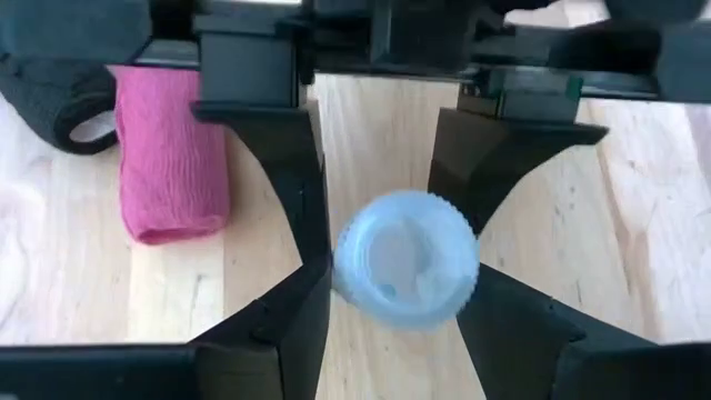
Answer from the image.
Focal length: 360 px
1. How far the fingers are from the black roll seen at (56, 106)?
About 16.3 cm straight-line.
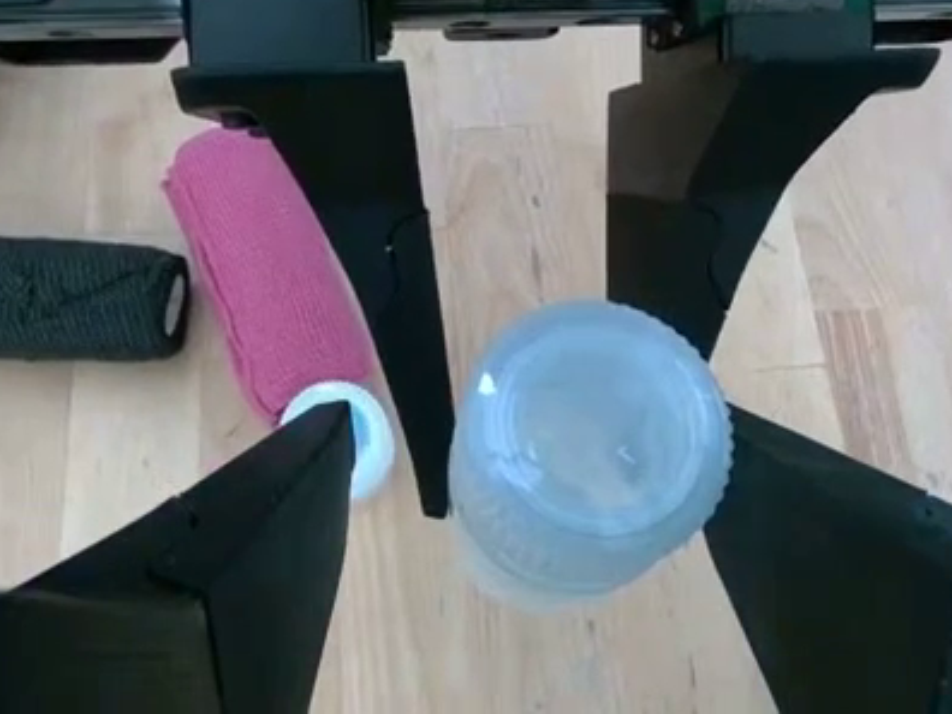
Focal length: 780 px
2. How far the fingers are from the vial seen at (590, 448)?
About 2.7 cm straight-line.
